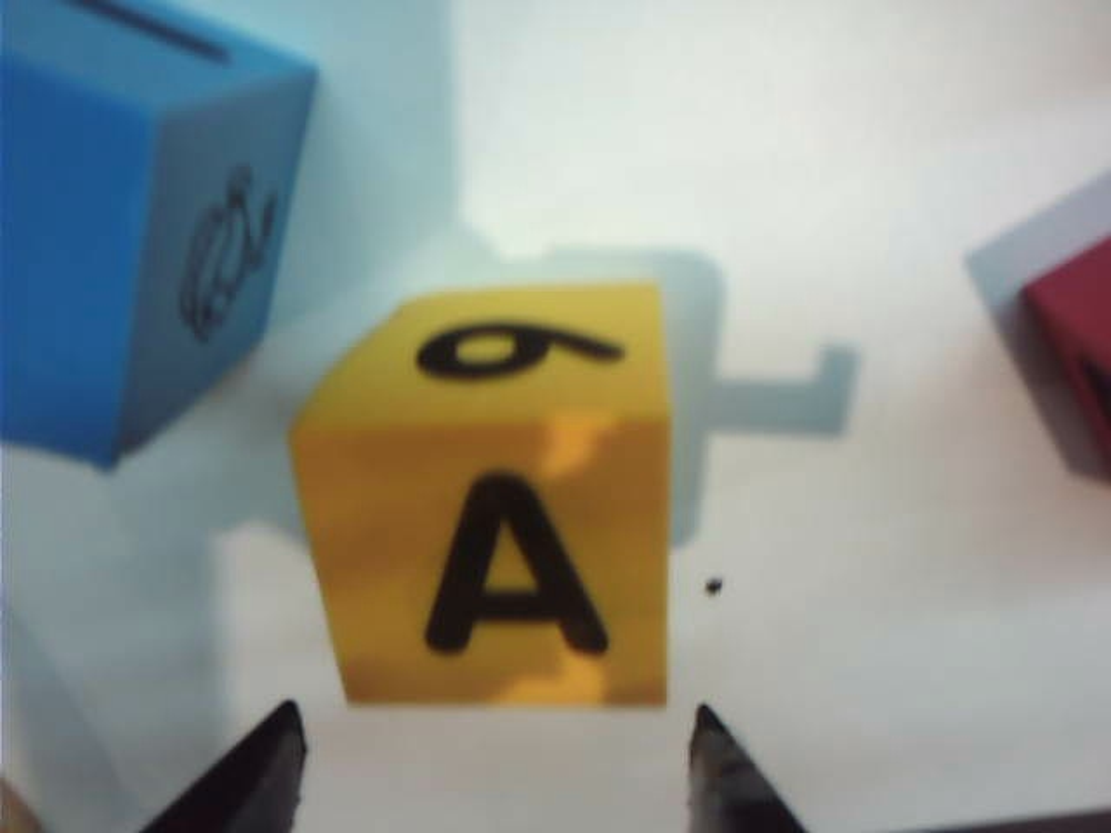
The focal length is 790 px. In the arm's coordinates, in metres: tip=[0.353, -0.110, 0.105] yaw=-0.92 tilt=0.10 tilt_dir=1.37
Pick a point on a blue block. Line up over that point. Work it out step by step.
Blue block: pixel (122, 228)
Spot straight below the gripper: (517, 621)
Offset right in the image ~ -0.044 m
Offset up in the image ~ 0.055 m
Image right, in the arm's axes = (cos(yaw), sin(yaw)) = (cos(-0.92), sin(-0.92)) = (0.606, -0.796)
Image up, in the arm's axes = (-sin(yaw), cos(yaw)) = (0.796, 0.606)
Move = offset right * image right + offset up * image up = -0.044 * (0.606, -0.796) + 0.055 * (0.796, 0.606) = (0.017, 0.068) m
New position = tip + move = (0.353, -0.110) + (0.017, 0.068) = (0.370, -0.042) m
Length of the move = sqrt(0.017**2 + 0.068**2) = 0.070 m
Lined up already (within 0.02 m)? 0.070 >= 0.02, so no
